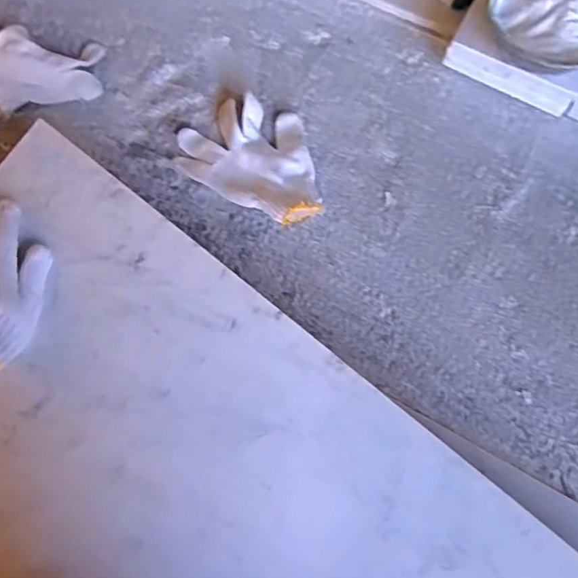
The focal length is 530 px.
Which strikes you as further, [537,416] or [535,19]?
[535,19]

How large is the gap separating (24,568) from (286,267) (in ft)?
1.373

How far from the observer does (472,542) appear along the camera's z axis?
1.535ft

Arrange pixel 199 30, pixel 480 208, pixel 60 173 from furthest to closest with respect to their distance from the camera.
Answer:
pixel 199 30 > pixel 480 208 > pixel 60 173

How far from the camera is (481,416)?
1.828 ft

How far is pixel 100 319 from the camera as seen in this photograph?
53.2 cm

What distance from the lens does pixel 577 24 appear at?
0.609 m

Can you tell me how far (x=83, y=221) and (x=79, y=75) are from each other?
0.226 metres

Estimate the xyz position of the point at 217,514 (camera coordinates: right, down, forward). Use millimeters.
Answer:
(-70, 219, 488)

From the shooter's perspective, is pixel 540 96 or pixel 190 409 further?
pixel 540 96

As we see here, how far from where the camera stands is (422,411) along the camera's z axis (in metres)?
0.558

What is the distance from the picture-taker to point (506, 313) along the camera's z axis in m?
0.599

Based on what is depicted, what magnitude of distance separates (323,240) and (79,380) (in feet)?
1.007

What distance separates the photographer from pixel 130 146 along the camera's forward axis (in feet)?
2.187

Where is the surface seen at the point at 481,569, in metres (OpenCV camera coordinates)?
(0.176, 0.259, 0.464)

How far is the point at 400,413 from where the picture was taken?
0.493 metres

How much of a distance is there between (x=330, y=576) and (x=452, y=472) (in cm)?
14.9

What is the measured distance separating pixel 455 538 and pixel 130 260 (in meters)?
0.416

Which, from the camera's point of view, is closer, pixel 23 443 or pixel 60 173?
pixel 23 443

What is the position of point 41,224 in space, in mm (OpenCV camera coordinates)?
(-259, -63, 562)

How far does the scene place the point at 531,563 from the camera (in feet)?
1.512

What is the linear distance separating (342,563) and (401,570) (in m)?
0.055

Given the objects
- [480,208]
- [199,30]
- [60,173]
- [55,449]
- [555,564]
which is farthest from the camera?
[199,30]
